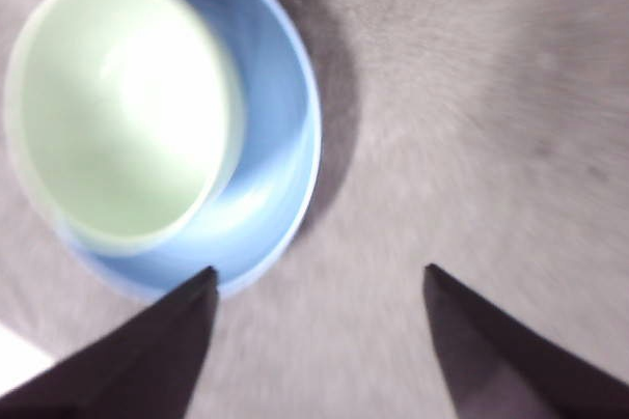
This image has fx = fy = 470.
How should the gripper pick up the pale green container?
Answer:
Pinch its rim gently with one finger inside and one outside, then lift it straight up.
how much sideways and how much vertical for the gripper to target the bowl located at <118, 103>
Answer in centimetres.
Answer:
12.0 cm left, 0.7 cm up.
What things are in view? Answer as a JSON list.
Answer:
["pale green cup or bowl", "blue bowl", "greyish surface", "dark gripper fingers"]
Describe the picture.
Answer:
A blurry close-up shows a pale green cup or bowl sitting inside a blue bowl on a greyish surface, with two dark gripper fingers at the bottom.
